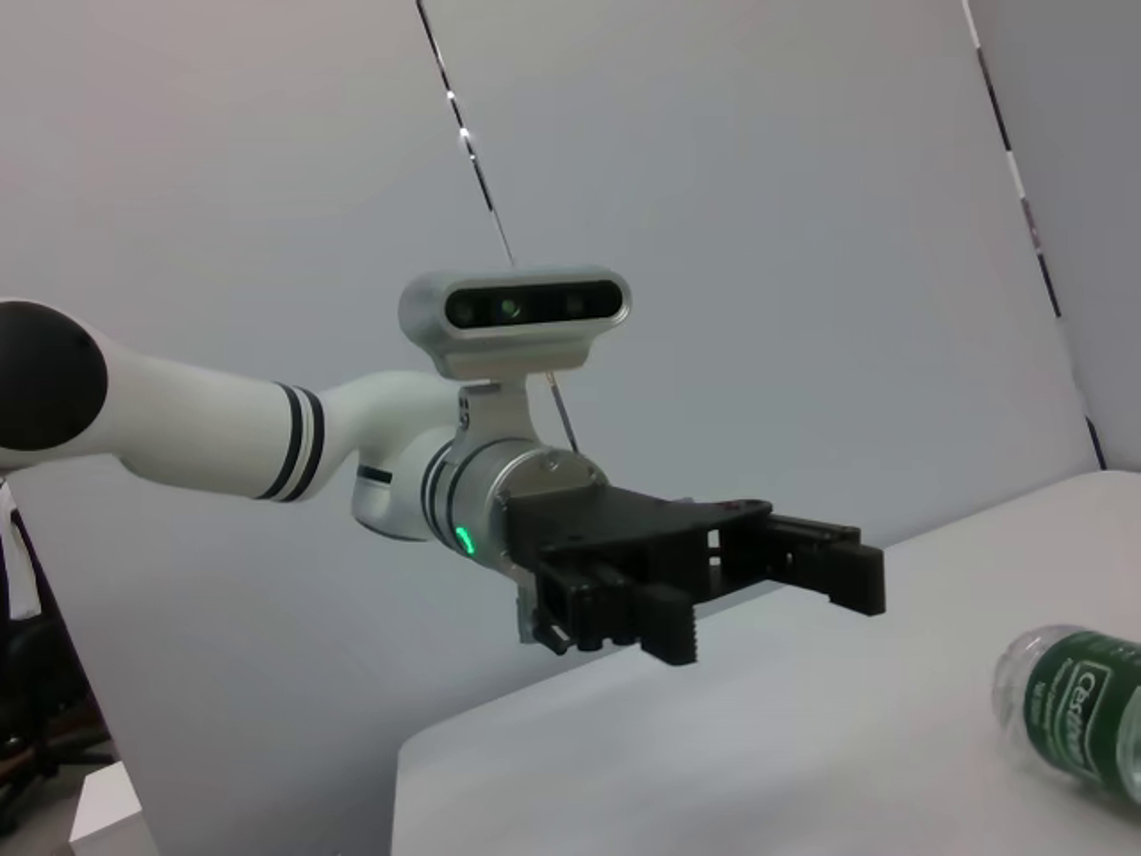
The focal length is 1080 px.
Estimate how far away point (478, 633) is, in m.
0.846
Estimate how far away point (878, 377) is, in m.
0.870
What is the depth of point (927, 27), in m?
0.849
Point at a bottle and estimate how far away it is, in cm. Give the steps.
Location: (1079, 705)
Endpoints: (1066, 625), (1066, 774)
Apparent size = 774 - 625 = 149 px
Actual size ≈ 6.1 cm
Distance = focal length * actual size / apparent size = 1080 * 6.1 / 149 = 44.2 cm
